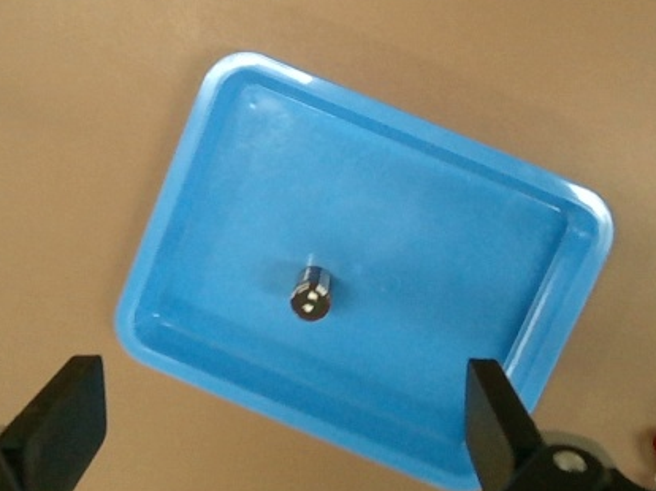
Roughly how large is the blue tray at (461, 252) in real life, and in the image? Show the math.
Real size ~ 33.1 cm
Edge pixels: (161, 192), (558, 356)
Apparent size = sqrt((558 - 161)**2 + (356 - 192)**2) = 430 px
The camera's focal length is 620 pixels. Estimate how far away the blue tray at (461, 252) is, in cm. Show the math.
Depth = focal length * real size / apparent size = 620 * 33.1 / 430 = 47.7 cm
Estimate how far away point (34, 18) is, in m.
0.490
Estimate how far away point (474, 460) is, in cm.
14.1
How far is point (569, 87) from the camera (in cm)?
48.0
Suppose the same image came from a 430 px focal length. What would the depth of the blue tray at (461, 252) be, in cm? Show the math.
Depth = focal length * real size / apparent size = 430 * 33.1 / 430 = 33.1 cm
